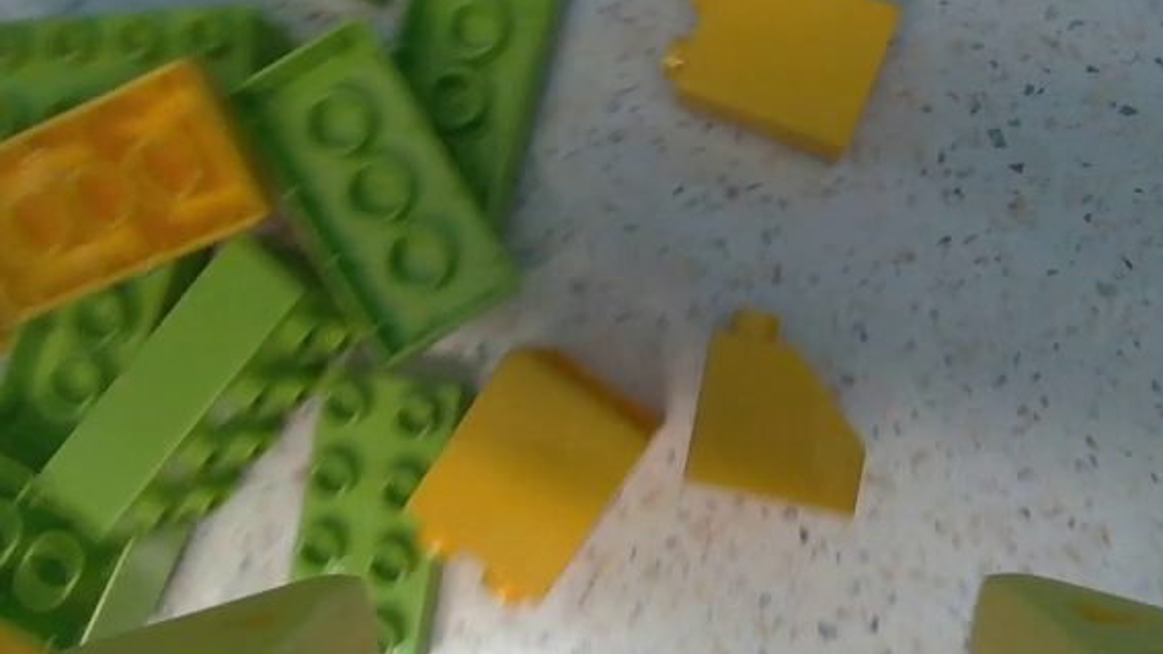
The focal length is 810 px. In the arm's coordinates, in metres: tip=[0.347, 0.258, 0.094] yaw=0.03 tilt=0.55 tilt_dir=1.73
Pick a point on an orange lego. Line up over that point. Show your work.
Orange lego: pixel (130, 181)
Going straight down, the gripper lands at: (699, 506)
Error right in the image: about -0.109 m
Error up in the image: about 0.067 m
Image right, in the arm's axes = (cos(yaw), sin(yaw)) = (cos(0.03), sin(0.03)) = (1.000, 0.030)
Image up, in the arm's axes = (-sin(yaw), cos(yaw)) = (-0.030, 1.000)
Move = error right * image right + error up * image up = -0.109 * (1.000, 0.030) + 0.067 * (-0.030, 1.000) = (-0.111, 0.064) m
Goal = tip + move = (0.347, 0.258) + (-0.111, 0.064) = (0.236, 0.322) m
Length of the move = sqrt((-0.111)^2 + 0.064^2) = 0.128 m
Lined up to begin with (within 0.02 m)? 0.128 >= 0.02, so no
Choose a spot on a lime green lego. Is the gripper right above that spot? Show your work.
Lime green lego: pixel (480, 13)
Going straight down, the gripper lands at: (699, 506)
Error right in the image: about -0.047 m
Error up in the image: about 0.109 m
Image right, in the arm's axes = (cos(yaw), sin(yaw)) = (cos(0.03), sin(0.03)) = (1.000, 0.030)
Image up, in the arm's axes = (-sin(yaw), cos(yaw)) = (-0.030, 1.000)
Move = error right * image right + error up * image up = -0.047 * (1.000, 0.030) + 0.109 * (-0.030, 1.000) = (-0.050, 0.108) m
Goal = tip + move = (0.347, 0.258) + (-0.050, 0.108) = (0.297, 0.366) m
Length of the move = sqrt((-0.050)^2 + 0.108^2) = 0.119 m
Lined up (within 0.02 m)? 0.119 >= 0.02, so no
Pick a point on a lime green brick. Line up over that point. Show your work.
Lime green brick: pixel (243, 349)
Going straight down, the gripper lands at: (699, 506)
Error right in the image: about -0.088 m
Error up in the image: about 0.034 m
Image right, in the arm's axes = (cos(yaw), sin(yaw)) = (cos(0.03), sin(0.03)) = (1.000, 0.030)
Image up, in the arm's axes = (-sin(yaw), cos(yaw)) = (-0.030, 1.000)
Move = error right * image right + error up * image up = -0.088 * (1.000, 0.030) + 0.034 * (-0.030, 1.000) = (-0.089, 0.031) m
Goal = tip + move = (0.347, 0.258) + (-0.089, 0.031) = (0.258, 0.289) m
Length of the move = sqrt((-0.089)^2 + 0.031^2) = 0.094 m
Lined up to begin with (within 0.02 m)? 0.094 >= 0.02, so no
